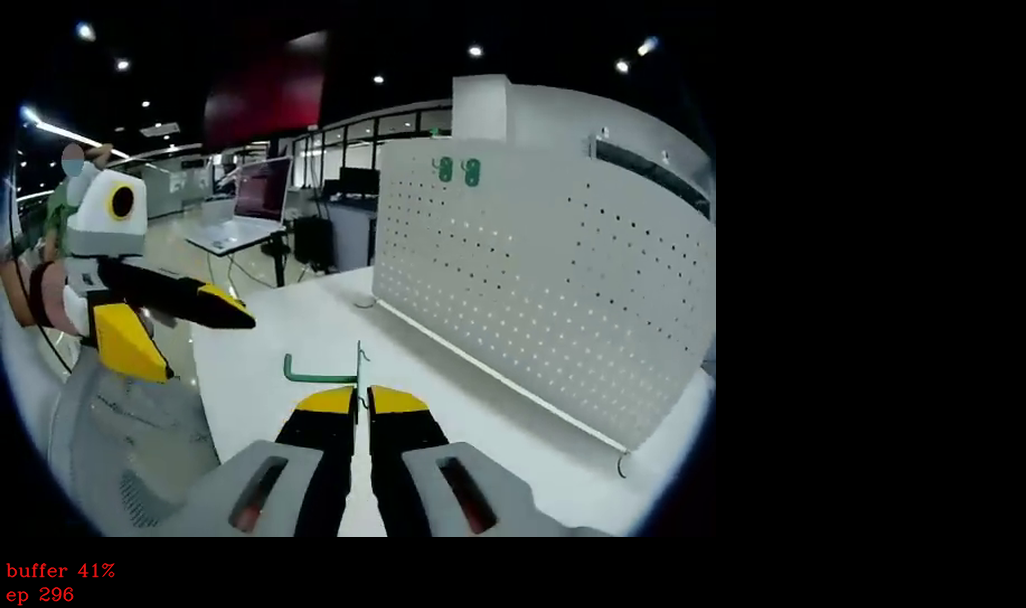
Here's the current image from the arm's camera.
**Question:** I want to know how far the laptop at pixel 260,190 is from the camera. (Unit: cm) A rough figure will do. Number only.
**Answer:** 78

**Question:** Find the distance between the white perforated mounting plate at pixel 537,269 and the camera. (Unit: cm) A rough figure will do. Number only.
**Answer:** 26

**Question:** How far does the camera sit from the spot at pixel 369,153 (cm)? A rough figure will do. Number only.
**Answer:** 431

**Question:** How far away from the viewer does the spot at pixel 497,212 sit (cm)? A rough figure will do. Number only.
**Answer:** 30

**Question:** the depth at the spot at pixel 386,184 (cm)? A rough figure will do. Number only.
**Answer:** 47

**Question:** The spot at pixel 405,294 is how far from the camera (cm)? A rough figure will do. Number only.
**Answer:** 50

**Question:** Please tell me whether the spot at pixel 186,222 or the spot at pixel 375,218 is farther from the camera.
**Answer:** spot at pixel 186,222

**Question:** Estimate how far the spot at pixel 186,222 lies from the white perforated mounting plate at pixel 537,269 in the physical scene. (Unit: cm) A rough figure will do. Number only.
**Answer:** 611

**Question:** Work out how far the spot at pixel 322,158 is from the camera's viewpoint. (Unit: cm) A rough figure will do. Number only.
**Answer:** 528

